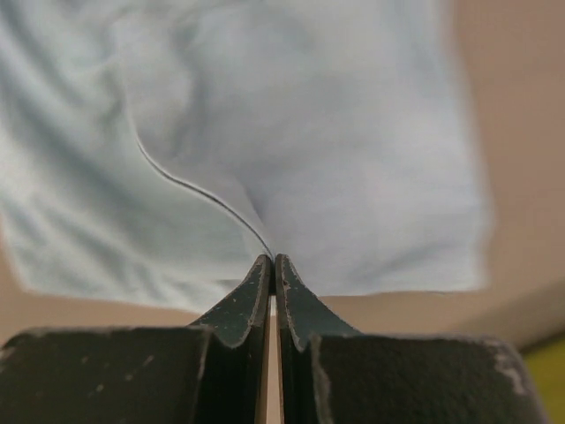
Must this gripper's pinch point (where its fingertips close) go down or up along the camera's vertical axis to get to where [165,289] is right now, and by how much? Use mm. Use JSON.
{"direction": "down", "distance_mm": 38}

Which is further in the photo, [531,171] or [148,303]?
[531,171]

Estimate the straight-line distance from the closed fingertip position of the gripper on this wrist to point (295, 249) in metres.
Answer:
0.129

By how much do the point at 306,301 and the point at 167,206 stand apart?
18.1 cm

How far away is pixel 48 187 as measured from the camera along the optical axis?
22.8cm

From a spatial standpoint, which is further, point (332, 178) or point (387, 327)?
point (387, 327)

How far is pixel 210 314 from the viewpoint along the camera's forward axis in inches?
3.33

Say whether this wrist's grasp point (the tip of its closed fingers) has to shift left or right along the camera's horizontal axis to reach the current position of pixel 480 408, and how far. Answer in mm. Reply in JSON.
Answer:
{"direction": "right", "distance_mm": 21}

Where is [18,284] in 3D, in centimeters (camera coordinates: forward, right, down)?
(24.8, -19.1, 5.1)

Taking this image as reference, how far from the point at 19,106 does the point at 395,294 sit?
0.318 metres

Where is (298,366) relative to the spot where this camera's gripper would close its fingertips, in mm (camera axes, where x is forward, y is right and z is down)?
(-103, 6, 0)

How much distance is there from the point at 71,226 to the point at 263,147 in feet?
0.478

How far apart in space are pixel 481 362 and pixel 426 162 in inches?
10.58

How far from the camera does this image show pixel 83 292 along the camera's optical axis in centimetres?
25.6

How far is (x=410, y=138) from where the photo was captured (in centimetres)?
26.7

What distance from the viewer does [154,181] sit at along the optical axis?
0.791ft

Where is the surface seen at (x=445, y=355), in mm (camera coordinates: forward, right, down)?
(32, 15, 13)

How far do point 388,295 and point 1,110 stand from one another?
1.049 feet

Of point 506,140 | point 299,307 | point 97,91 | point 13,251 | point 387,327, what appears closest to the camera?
point 299,307

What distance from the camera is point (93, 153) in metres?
0.227

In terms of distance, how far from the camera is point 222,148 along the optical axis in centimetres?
24.3

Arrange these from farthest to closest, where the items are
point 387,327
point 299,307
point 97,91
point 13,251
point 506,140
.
point 387,327 → point 506,140 → point 13,251 → point 97,91 → point 299,307

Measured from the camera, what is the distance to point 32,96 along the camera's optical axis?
0.688 feet

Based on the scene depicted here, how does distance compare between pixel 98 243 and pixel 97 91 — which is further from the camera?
pixel 98 243

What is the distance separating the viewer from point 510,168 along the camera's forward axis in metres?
0.297

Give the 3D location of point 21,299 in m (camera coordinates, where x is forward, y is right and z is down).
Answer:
(0.252, -0.192, 0.063)
